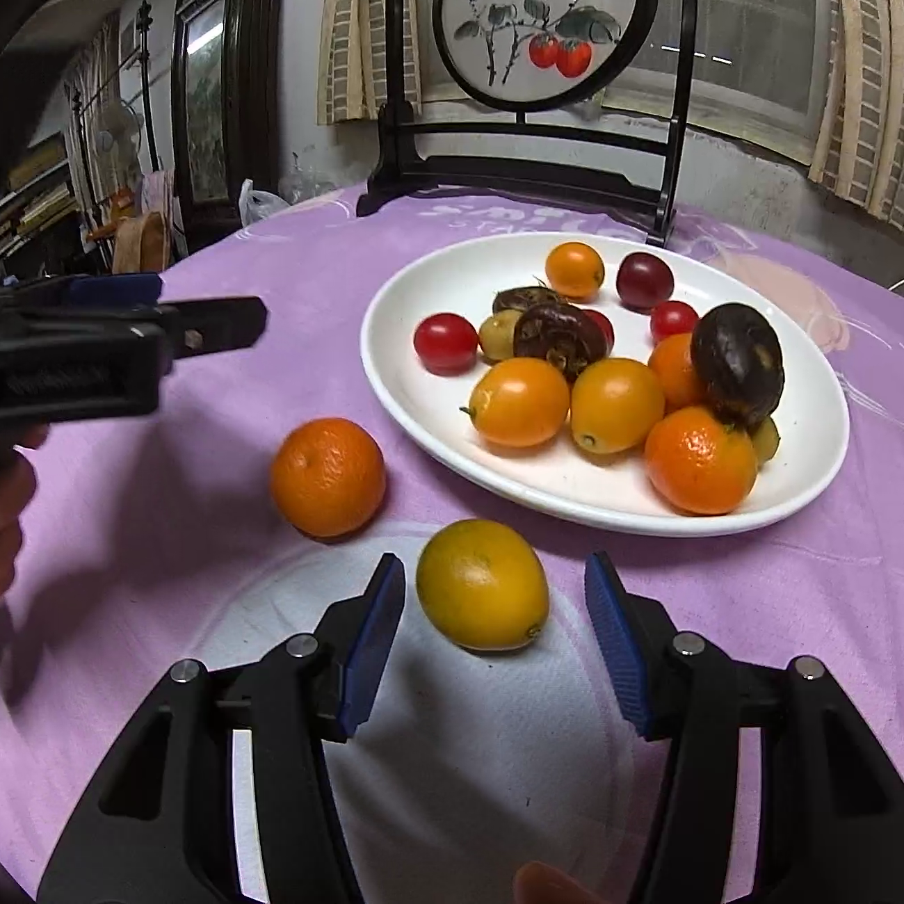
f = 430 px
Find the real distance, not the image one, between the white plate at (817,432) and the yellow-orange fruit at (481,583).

approximately 0.173 m

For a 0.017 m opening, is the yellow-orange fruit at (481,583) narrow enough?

nope

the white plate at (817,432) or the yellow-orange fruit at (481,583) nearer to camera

the yellow-orange fruit

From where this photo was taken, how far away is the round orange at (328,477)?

approximately 0.136 m

